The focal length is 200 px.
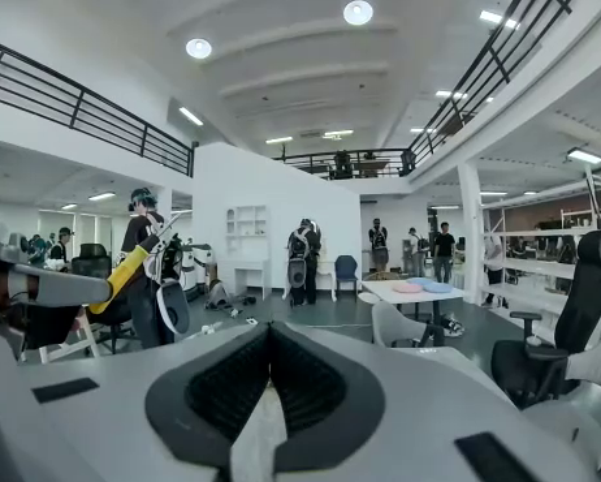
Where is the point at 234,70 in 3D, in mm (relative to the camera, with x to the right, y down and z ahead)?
(-1842, -5175, 4489)

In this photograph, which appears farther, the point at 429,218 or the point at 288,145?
the point at 288,145

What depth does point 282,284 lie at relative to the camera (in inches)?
164.54

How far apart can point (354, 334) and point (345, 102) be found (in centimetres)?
725.5

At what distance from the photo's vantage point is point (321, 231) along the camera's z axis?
4016 mm

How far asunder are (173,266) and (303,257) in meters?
2.188

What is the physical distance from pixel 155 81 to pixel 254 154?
331.2cm

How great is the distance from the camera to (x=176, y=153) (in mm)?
4163

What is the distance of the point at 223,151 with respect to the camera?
419.0 cm

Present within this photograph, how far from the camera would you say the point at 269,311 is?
313.8 cm

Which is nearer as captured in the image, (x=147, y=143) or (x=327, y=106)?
(x=147, y=143)

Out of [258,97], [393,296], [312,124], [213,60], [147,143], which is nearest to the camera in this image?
[393,296]

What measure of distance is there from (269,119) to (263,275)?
20.575 ft

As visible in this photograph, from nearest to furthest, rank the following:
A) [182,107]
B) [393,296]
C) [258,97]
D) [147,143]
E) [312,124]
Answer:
1. [393,296]
2. [147,143]
3. [182,107]
4. [258,97]
5. [312,124]

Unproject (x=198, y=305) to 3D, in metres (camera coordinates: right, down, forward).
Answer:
(-1.824, 1.212, 3.200)

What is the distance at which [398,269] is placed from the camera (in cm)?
589.6

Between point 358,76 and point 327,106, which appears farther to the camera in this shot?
point 327,106

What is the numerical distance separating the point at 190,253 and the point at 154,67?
15.723 feet

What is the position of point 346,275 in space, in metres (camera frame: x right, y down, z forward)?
(0.890, 0.663, 3.767)

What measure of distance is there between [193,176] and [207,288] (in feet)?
9.329

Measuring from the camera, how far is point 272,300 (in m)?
3.716

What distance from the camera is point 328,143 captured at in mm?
7960

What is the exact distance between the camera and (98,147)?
6.654ft
